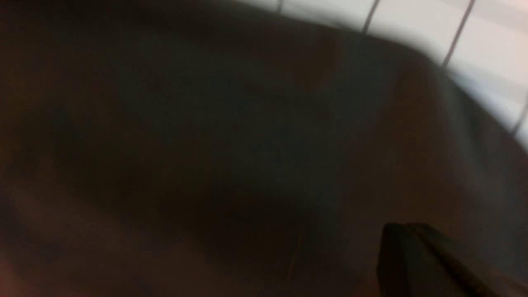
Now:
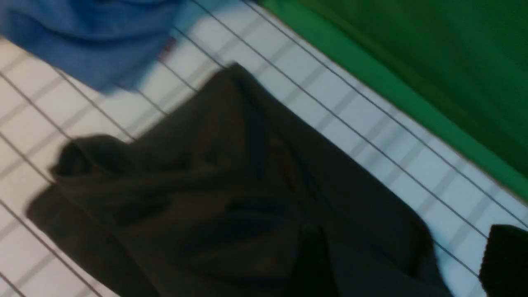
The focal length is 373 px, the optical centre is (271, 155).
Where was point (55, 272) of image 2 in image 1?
out of view
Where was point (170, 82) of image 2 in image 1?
out of view
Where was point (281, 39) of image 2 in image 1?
out of view
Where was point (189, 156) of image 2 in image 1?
out of view
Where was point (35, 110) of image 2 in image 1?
out of view
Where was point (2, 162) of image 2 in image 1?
out of view
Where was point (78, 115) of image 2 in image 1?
out of view
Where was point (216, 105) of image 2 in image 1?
out of view
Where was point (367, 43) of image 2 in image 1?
out of view
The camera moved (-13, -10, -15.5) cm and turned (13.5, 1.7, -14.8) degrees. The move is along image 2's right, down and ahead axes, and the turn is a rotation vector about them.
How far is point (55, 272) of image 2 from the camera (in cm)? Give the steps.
Match in image 1: out of view, so can't triangulate
Depth by eye ≈ 32.5 cm
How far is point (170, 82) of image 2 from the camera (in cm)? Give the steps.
Match in image 1: out of view, so can't triangulate
Depth by eye ≈ 39.3 cm
